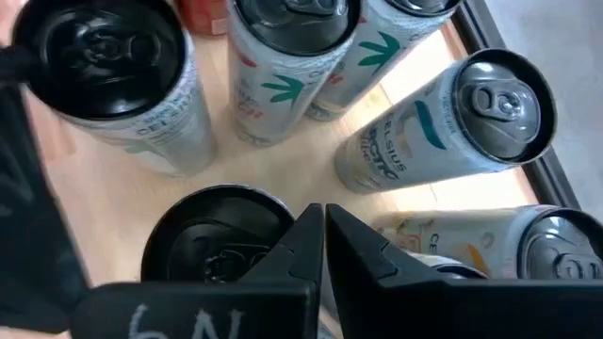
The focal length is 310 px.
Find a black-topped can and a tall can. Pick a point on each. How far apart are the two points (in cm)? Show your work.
Black-topped can: at (111, 76), depth ≈ 10.3 cm
Tall can: at (472, 126), depth ≈ 13.1 cm
Gap across the image ≈ 13.9 cm
Depth gap = 13.1 − 10.3 = 2.8 cm
Straight-line distance = √(gap across the image² + depth gap²) = √(13.9² + 2.8²) = 14.2 cm
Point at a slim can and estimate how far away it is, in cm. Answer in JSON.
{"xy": [292, 34], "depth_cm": 12.0}
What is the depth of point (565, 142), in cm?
149.3
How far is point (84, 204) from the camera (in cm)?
27.2
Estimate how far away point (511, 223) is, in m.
0.13
